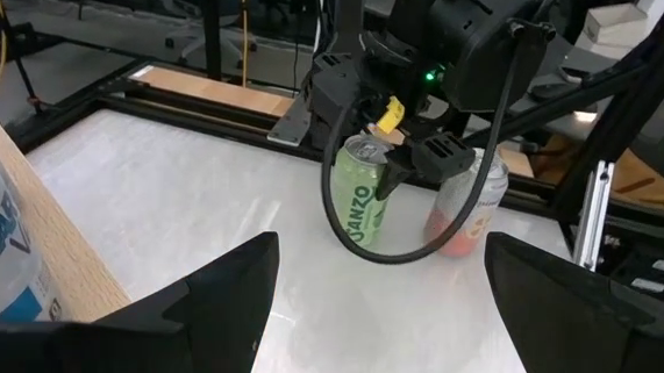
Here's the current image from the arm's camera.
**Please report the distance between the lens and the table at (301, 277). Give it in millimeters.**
408 millimeters.

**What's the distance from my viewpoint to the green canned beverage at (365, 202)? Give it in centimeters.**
41.6 centimeters.

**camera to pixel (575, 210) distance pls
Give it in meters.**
0.516 meters.

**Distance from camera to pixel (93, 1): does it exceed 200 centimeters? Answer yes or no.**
Yes.

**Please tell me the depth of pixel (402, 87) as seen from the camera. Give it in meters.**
0.280 meters.

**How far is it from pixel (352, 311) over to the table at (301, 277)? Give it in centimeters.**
6.6 centimeters.

